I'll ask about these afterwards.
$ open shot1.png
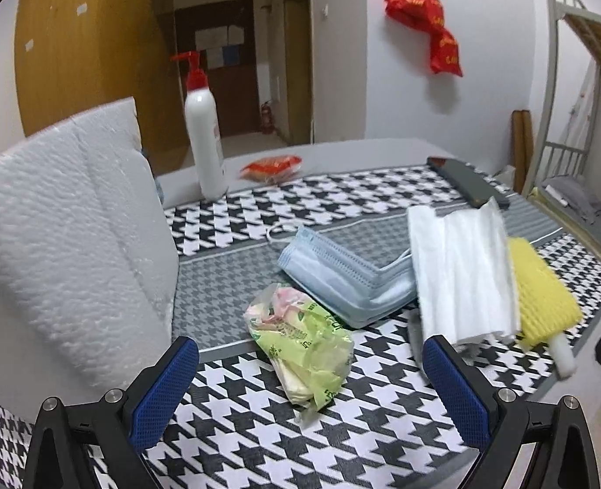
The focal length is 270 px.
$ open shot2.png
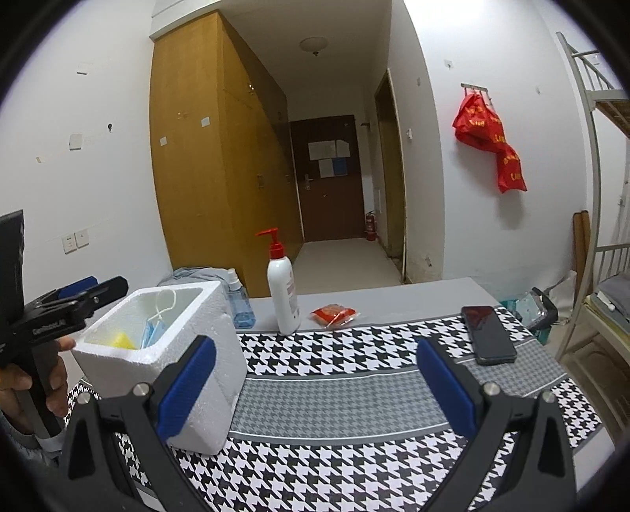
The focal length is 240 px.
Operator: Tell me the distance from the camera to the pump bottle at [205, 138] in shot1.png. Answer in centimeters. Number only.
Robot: 29
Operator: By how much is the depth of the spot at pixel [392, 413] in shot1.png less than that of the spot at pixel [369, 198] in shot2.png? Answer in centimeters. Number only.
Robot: 358
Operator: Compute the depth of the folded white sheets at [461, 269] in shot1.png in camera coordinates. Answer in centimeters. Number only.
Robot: 16
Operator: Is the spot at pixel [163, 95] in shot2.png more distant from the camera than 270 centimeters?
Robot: no
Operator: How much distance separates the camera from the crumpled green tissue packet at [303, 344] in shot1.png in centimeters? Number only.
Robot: 14
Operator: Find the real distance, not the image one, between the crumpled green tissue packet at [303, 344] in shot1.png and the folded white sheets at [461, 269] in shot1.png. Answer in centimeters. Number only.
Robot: 12
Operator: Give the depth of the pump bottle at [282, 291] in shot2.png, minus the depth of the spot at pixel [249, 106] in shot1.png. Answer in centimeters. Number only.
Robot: -294
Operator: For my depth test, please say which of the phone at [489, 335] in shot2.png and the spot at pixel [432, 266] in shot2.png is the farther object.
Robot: spot at pixel [432, 266] in shot2.png
